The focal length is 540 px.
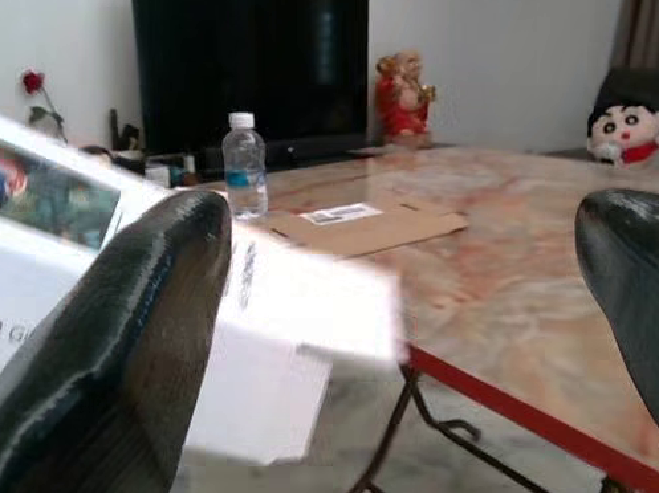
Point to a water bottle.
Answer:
[244,167]

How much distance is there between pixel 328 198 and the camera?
77.8cm

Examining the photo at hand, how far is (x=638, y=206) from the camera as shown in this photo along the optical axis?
0.085 meters

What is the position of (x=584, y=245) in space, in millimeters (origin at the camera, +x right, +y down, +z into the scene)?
(47, 0, 100)

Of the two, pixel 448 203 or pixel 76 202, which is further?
pixel 448 203

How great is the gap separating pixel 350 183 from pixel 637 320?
2.589 feet

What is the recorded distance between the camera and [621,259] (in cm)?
8.4

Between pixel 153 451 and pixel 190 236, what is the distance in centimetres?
2.9

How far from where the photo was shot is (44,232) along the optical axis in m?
0.201

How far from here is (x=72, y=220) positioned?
210mm

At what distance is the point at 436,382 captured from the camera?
1.170 feet

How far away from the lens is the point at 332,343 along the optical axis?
9.18 inches

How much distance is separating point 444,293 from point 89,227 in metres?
0.308

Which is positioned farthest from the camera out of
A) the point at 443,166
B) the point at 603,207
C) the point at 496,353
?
the point at 443,166

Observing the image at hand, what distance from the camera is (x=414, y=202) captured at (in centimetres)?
70.8

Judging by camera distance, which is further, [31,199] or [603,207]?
[31,199]

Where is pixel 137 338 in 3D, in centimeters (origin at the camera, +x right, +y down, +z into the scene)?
(-2.2, 1.0, 6.1)

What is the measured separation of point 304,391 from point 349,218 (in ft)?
1.395
